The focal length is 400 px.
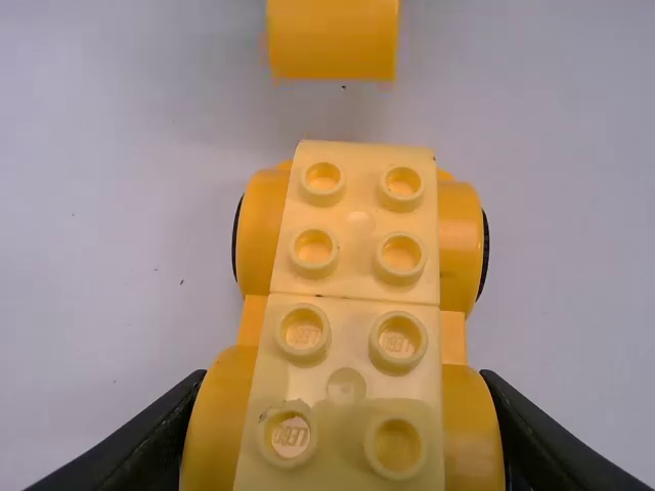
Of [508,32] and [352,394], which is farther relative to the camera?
[508,32]

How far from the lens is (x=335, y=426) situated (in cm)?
6.4

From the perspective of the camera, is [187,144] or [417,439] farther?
[187,144]

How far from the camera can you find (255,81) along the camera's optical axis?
0.16 m

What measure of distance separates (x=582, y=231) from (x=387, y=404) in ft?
0.31

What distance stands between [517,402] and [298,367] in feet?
0.13

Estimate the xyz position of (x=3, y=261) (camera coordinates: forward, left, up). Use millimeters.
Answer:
(120, 101, -4)

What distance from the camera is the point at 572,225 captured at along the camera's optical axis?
0.13m

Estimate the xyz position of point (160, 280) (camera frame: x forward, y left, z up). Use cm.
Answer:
(11.7, 5.2, -0.9)

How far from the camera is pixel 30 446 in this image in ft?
0.32

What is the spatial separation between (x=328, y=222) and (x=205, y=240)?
0.187 feet

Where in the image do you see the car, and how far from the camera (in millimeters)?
[358,246], 79 millimeters

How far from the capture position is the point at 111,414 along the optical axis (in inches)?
3.95

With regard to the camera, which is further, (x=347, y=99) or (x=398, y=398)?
(x=347, y=99)

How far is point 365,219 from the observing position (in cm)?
8.2

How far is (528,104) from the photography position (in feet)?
0.49

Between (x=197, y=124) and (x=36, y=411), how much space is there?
3.99 inches

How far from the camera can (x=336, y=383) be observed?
6.8 centimetres
